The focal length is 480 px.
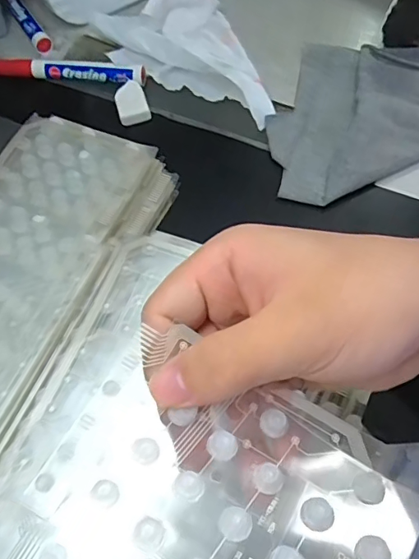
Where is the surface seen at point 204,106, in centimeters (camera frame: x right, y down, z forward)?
(-0.5, -15.0, 42.4)

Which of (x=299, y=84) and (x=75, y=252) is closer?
(x=75, y=252)

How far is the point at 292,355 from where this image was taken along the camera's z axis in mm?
153

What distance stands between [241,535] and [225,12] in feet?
1.519

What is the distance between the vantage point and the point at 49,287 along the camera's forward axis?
31.1 centimetres

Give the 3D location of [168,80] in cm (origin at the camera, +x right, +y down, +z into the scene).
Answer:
(-3.7, -17.9, 43.9)

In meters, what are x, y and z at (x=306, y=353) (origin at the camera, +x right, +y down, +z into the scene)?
(0.031, 0.024, 0.154)

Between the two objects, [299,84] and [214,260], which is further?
[299,84]

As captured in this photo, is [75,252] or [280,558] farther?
[75,252]

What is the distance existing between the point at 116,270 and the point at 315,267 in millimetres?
185

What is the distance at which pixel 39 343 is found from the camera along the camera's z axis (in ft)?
0.964

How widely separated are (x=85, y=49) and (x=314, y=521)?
463mm

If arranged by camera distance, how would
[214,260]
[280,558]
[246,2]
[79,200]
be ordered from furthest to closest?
1. [246,2]
2. [79,200]
3. [214,260]
4. [280,558]

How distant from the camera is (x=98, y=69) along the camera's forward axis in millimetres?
426

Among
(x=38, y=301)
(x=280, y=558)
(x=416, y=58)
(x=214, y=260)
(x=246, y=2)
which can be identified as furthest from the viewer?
(x=246, y=2)

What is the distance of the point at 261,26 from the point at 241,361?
0.409 meters

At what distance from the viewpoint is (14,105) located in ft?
1.670

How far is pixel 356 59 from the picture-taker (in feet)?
1.416

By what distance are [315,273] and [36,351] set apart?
193 mm

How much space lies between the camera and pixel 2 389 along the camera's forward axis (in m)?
0.284

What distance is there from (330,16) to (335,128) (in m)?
0.140

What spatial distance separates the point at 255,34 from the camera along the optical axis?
458mm

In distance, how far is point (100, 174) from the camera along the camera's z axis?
350 mm
